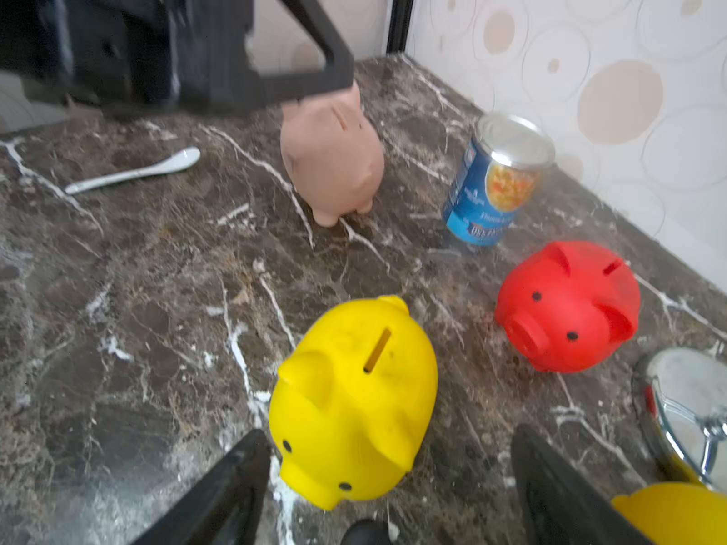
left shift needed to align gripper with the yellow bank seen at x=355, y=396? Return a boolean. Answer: true
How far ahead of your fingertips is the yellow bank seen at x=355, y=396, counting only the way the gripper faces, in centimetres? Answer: about 5.4cm
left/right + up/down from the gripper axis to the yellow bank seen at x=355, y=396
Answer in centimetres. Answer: left by 1.9cm; down by 4.0cm
